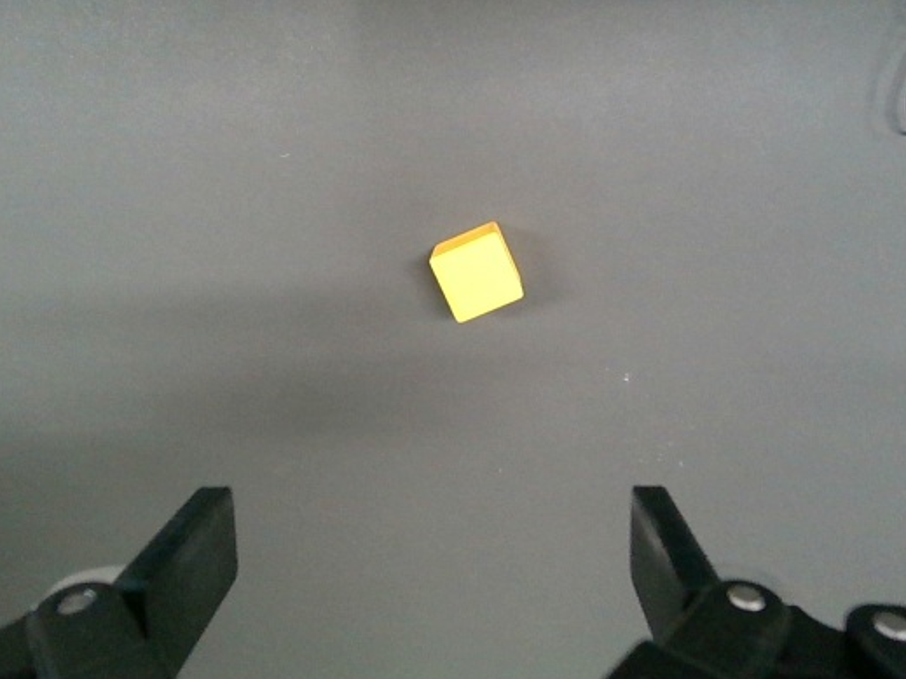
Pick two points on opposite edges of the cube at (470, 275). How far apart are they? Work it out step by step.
Real size ≈ 5.6 cm
Edges: (438, 289), (513, 257)
Size in pixels = √((513 − 438)² + (289 − 257)²) = 82 px
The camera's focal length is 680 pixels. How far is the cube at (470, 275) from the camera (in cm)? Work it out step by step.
Depth = focal length × real size ÷ size in pixels = 680 × 5.6 ÷ 82 = 46.4 cm
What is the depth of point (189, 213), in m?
0.508
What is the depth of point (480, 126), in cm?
48.9
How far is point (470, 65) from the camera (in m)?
0.480
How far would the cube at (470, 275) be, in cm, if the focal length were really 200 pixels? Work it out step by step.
Depth = focal length × real size ÷ size in pixels = 200 × 5.6 ÷ 82 = 13.7 cm
